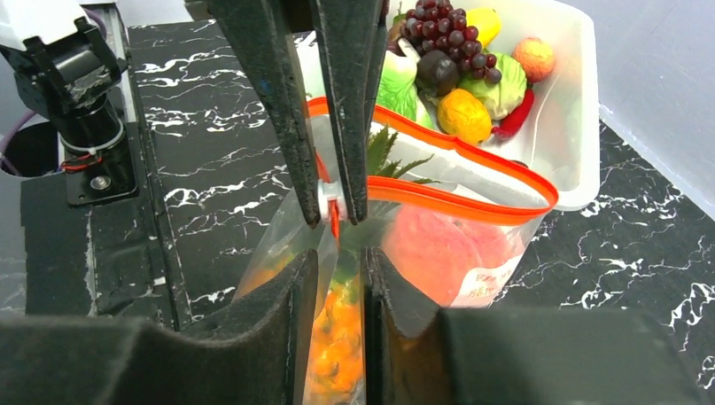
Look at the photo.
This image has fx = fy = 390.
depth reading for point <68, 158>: 17 inches.
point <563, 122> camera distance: 18 inches.
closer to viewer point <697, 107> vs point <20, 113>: Point <20, 113>.
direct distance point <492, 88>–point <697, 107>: 12 inches.
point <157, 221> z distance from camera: 17 inches.
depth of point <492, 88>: 21 inches.
